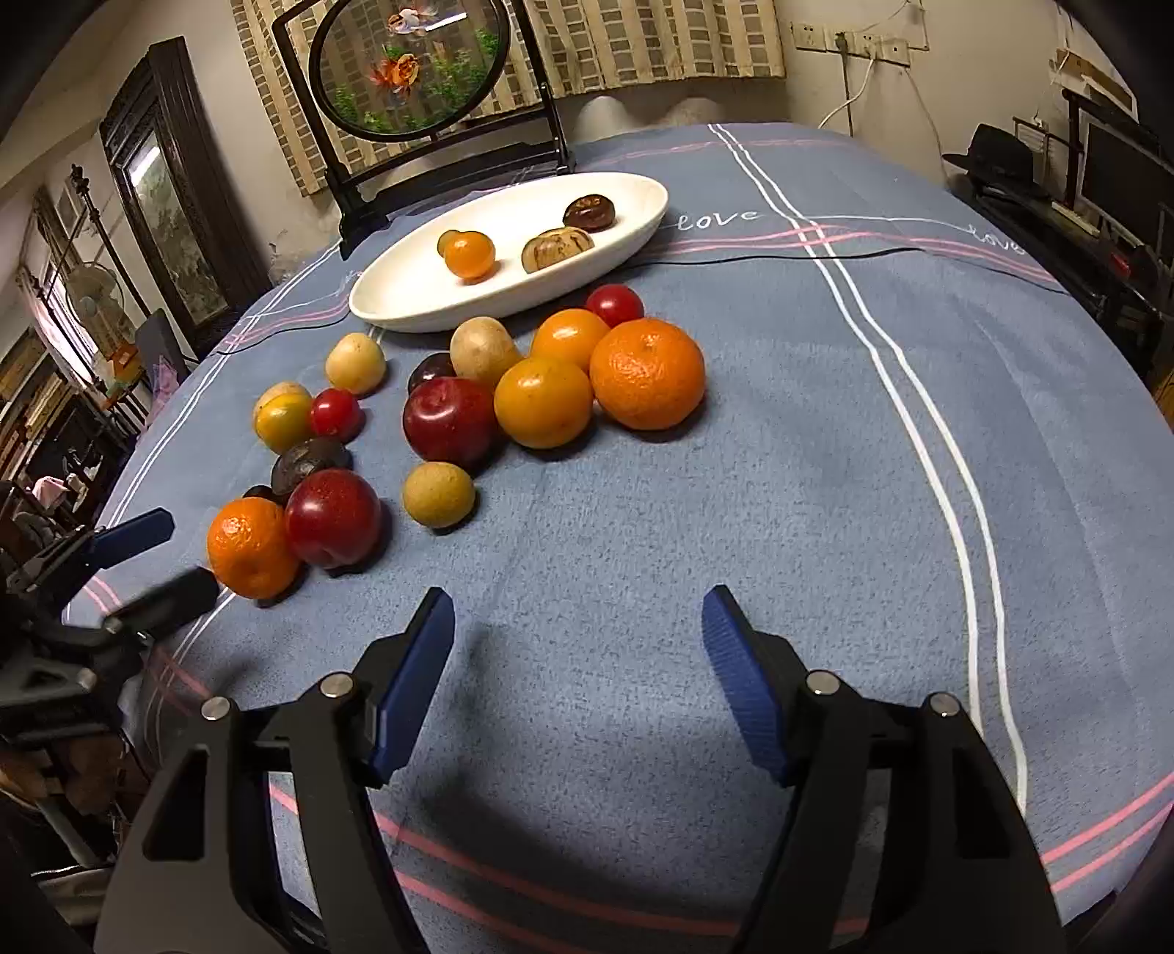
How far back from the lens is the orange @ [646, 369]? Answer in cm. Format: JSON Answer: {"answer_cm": 15.4}
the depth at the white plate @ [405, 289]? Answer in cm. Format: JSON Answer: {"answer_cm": 33.6}
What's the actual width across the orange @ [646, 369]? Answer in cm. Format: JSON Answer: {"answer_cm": 4.2}
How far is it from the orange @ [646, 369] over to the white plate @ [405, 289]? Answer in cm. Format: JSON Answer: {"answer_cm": 27.7}
